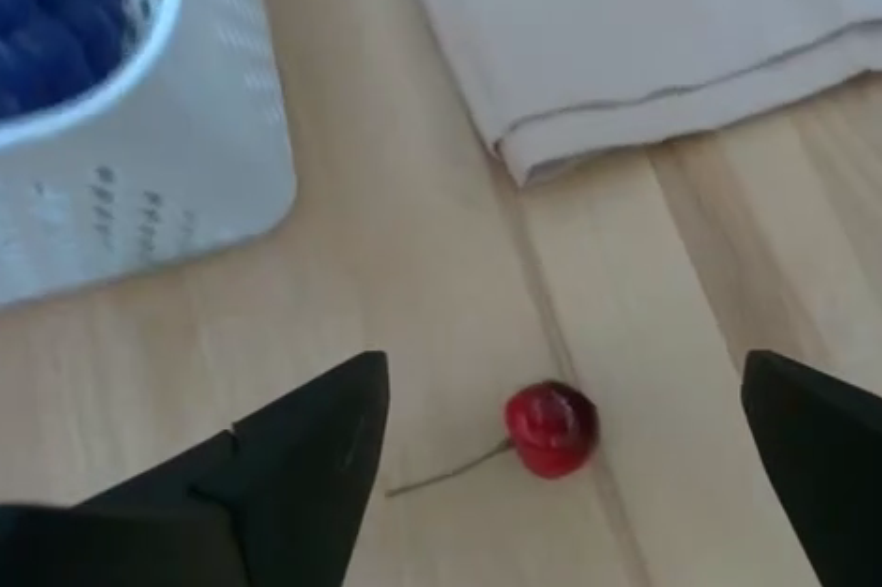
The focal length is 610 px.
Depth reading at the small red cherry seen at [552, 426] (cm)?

That's 14.9 cm.

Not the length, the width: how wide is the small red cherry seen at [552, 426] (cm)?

I'd estimate 2.2 cm.

